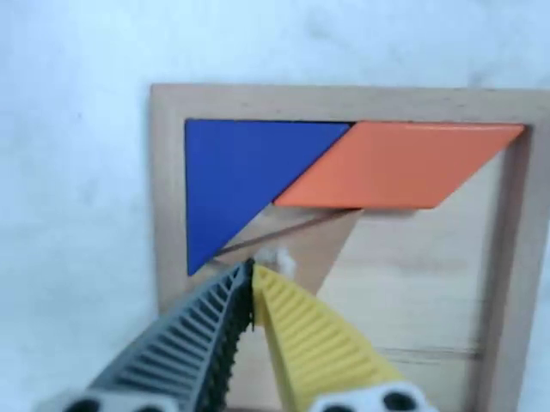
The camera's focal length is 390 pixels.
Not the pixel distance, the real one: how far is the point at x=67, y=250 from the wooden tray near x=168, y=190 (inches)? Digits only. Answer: 1.6
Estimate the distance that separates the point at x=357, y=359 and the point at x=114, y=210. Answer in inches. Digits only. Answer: 3.3
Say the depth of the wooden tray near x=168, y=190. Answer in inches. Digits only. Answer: 4.4
